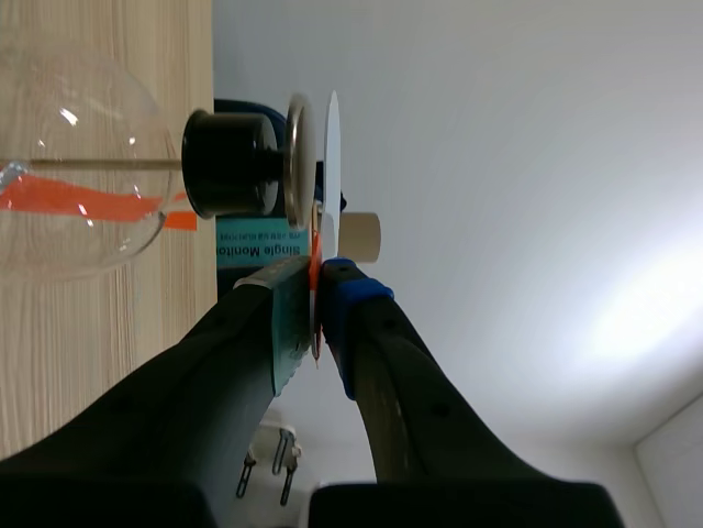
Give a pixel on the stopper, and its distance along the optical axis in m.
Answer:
(225, 164), 0.144 m

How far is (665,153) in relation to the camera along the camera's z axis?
98.2 cm

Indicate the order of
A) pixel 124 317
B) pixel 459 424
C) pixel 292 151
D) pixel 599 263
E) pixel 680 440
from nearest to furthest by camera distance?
pixel 459 424
pixel 292 151
pixel 124 317
pixel 599 263
pixel 680 440

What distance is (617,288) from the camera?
131.6 cm

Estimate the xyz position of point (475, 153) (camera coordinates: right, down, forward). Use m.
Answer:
(0.272, -0.252, 1.000)

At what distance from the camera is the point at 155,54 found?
36.5 cm

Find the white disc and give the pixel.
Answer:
(332, 165)

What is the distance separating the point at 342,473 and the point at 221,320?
8.189 ft

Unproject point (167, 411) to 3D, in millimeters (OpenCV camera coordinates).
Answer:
(-28, 22, 63)

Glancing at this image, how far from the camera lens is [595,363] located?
1.63 m

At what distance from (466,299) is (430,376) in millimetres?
1359

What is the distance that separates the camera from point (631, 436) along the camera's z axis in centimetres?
210.7

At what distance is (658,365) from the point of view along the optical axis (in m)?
1.62

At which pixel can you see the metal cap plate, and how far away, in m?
(298,165), 0.147 m

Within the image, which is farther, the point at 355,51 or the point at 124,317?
the point at 355,51

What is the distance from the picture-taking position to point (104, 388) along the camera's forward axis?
290mm

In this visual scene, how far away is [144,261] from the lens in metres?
0.34

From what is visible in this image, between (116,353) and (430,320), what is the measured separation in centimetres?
125.5

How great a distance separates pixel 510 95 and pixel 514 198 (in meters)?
0.28

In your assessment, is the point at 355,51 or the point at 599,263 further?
the point at 599,263
